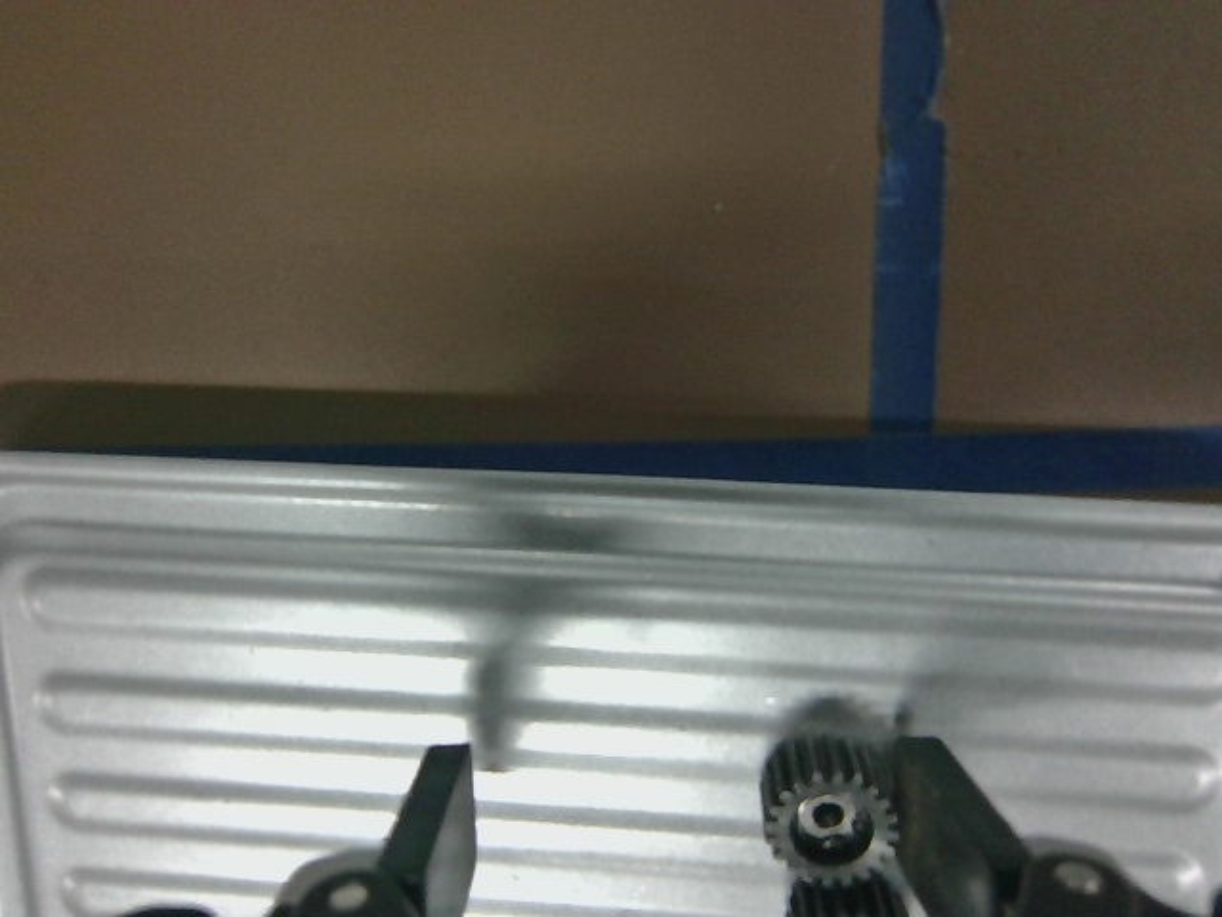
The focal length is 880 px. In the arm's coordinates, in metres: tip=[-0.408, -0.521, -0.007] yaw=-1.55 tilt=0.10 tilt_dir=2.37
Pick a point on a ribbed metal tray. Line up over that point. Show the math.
Ribbed metal tray: at (243, 644)
Spot straight below the gripper: (682, 784)
Offset right in the picture ≈ -0.076 m
Offset up in the picture ≈ 0.029 m
Picture right, in the arm's axes = (cos(yaw), sin(yaw)) = (cos(-1.55), sin(-1.55)) = (0.021, -1.000)
Picture up, in the arm's axes = (-sin(yaw), cos(yaw)) = (1.000, 0.021)
Move = offset right · picture right + offset up · picture up = -0.076 · (0.021, -1.000) + 0.029 · (1.000, 0.021) = (0.027, 0.077) m
Target = tip + move = (-0.408, -0.521) + (0.027, 0.077) = (-0.381, -0.444) m
Length of the move = √(0.027² + 0.077²) = 0.082 m
Already lined up (within 0.02 m)? 0.082 ≥ 0.02, so no
